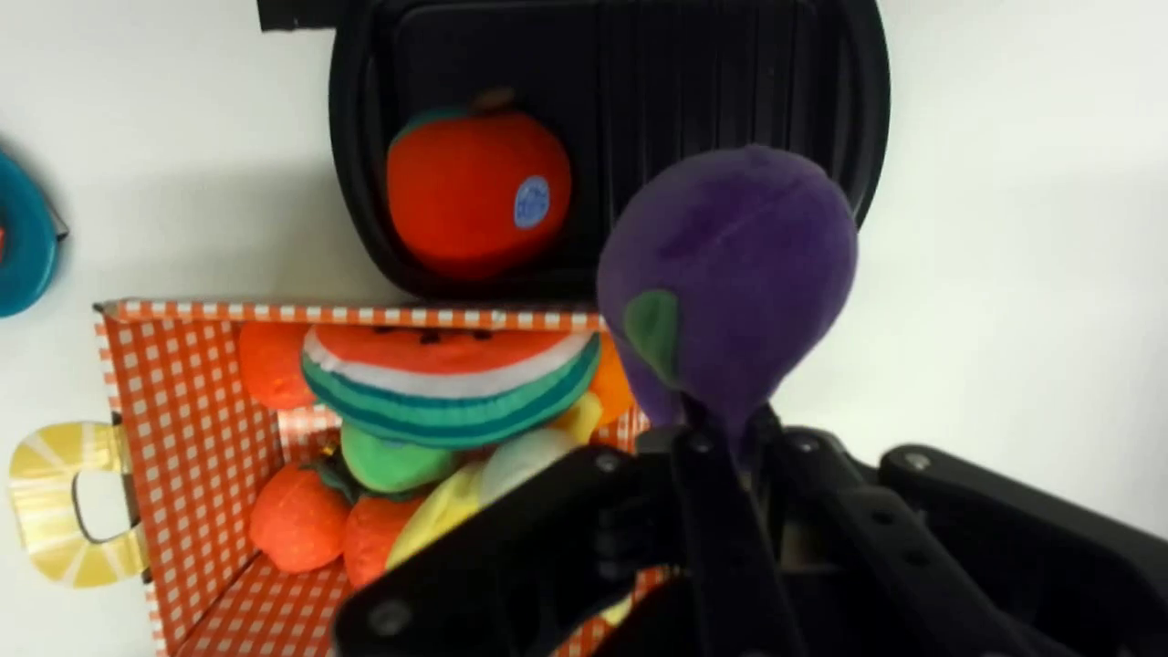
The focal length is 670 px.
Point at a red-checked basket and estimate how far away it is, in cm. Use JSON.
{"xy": [208, 441], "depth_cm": 32.7}
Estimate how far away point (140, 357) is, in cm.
28.4
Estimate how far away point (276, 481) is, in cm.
35.9
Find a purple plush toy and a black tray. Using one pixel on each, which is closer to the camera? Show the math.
Purple plush toy: pixel (727, 258), depth ≈ 14.1 cm
Black tray: pixel (659, 80), depth ≈ 32.7 cm
Compare the depths: 14.1 < 32.7
Closer: purple plush toy
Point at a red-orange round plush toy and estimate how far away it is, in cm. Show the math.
Location: (476, 165)
Opposite edges: (388, 195), (569, 195)
Apparent size = 569 - 388 = 181 px
True size ≈ 8.1 cm
Depth = focal length · true size / apparent size = 670 · 8.1 / 181 = 30.0 cm
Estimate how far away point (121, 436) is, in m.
0.281
